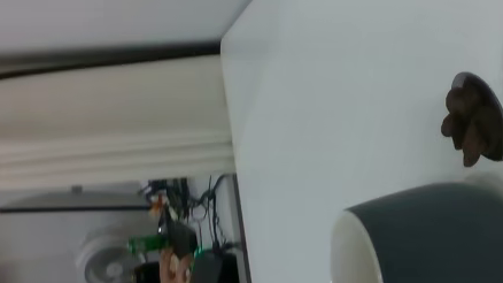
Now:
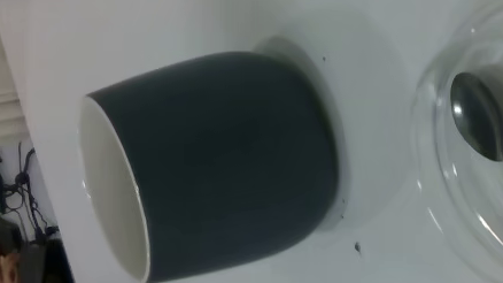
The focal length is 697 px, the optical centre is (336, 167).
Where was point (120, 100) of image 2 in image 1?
[375, 219]
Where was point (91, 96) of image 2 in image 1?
[351, 210]
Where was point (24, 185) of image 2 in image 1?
[210, 201]
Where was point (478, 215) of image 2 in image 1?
out of view
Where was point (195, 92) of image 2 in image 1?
[430, 219]
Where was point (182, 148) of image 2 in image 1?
[418, 264]
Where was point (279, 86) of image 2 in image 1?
[493, 219]
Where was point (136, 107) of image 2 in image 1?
[387, 227]
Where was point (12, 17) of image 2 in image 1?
[240, 76]
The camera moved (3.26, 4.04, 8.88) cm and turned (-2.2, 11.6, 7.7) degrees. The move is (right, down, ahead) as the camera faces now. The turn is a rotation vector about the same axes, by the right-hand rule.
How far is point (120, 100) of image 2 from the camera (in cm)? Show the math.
Match in image 1: (375, 219)
Lens distortion: small
With the camera's turn undone = (375, 219) rotated by (2.2, -11.6, -7.7) degrees = (238, 196)
Disparity in x = 238 - 120 = 118 px
Pixels from centre = 238 - 336 = -98 px
Depth = (focal length * move right - pixels from centre * move ahead) / disparity = (697 * 3.26 - (-98) * 8.88) / 118 = (2272.22 - (-870.24)) / 118 = 3142.46 / 118 = 26.6 cm
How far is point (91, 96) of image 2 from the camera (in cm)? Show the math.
Match in image 1: (351, 210)
Lens distortion: small
With the camera's turn undone = (351, 210) rotated by (2.2, -11.6, -7.7) degrees = (213, 191)
Disparity in x = 213 - 91 = 122 px
Pixels from centre = 213 - 336 = -123 px
Depth = (focal length * move right - pixels from centre * move ahead) / disparity = (697 * 3.26 - (-123) * 8.88) / 122 = (2272.22 - (-1092.24)) / 122 = 3364.46 / 122 = 27.6 cm
